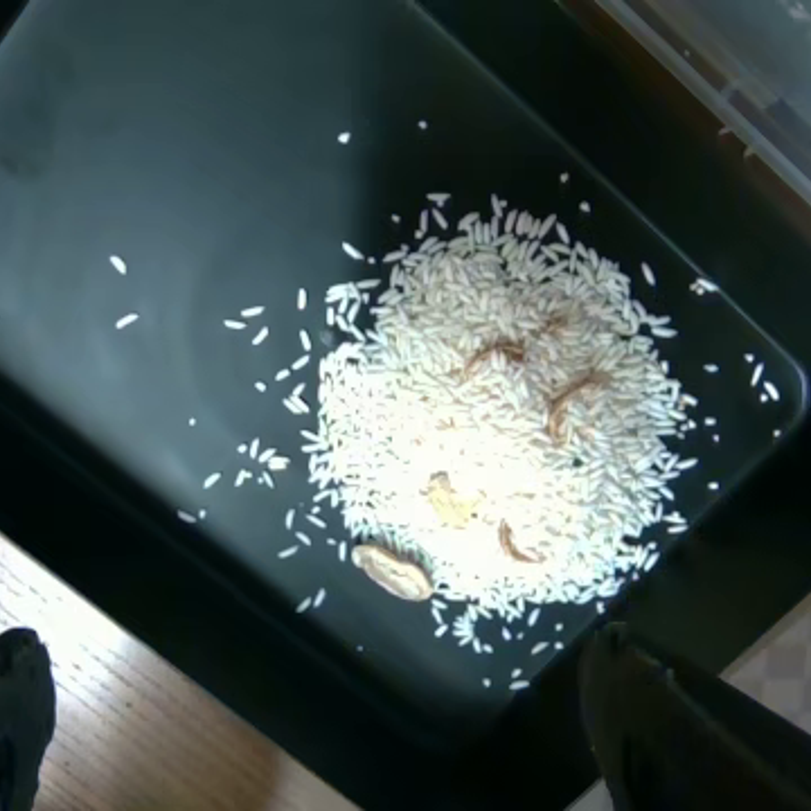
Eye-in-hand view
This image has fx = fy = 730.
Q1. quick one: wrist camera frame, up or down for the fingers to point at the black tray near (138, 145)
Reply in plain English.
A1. Up, toward the black tray near (138, 145).

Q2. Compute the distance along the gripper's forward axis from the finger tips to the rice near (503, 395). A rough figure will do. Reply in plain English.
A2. That'd be 12 centimetres.

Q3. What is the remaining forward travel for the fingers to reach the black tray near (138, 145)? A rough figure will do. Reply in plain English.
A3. I'd say 15 centimetres.

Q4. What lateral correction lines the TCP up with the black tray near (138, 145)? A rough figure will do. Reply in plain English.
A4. Close to 5 centimetres left.

